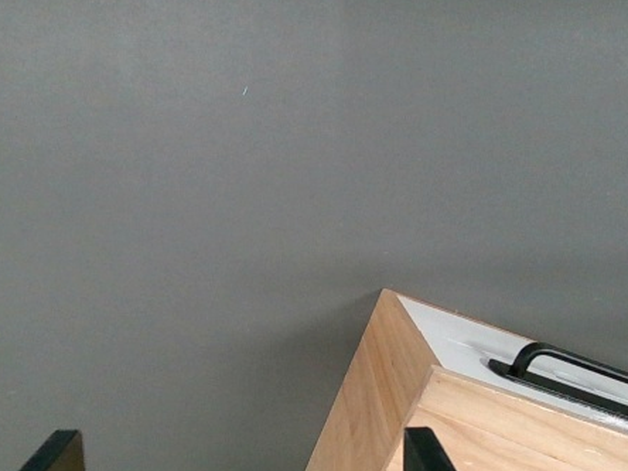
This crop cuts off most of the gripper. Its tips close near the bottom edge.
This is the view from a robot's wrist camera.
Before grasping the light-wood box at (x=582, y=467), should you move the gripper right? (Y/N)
Y

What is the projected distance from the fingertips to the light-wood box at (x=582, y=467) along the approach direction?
Around 241 millimeters to go.

